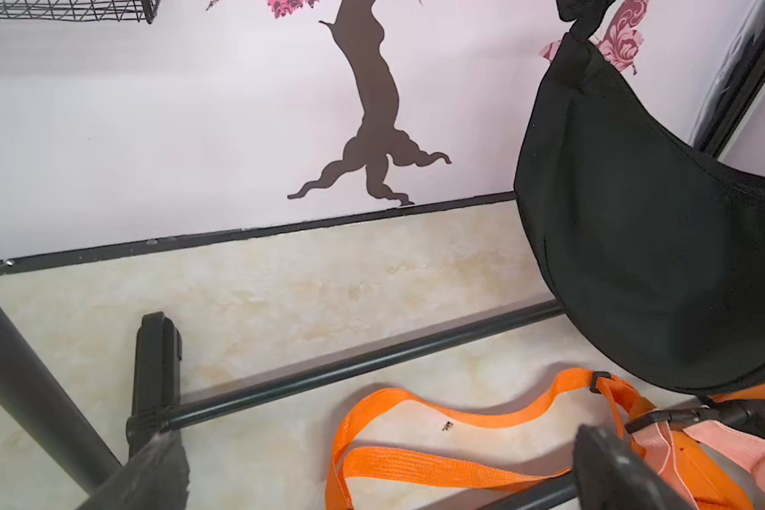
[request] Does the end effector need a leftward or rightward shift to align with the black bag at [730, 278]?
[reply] Right.
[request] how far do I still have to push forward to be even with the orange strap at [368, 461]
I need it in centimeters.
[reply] About 19.8 cm.
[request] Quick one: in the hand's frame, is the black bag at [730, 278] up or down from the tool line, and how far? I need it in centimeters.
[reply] 10.3 cm down.
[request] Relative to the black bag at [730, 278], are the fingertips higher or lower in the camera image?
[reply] Lower.
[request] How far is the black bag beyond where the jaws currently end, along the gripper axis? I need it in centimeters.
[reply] About 20.8 cm.
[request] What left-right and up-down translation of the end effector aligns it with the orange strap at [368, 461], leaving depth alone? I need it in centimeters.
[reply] 0.6 cm to the left; 28.1 cm down.
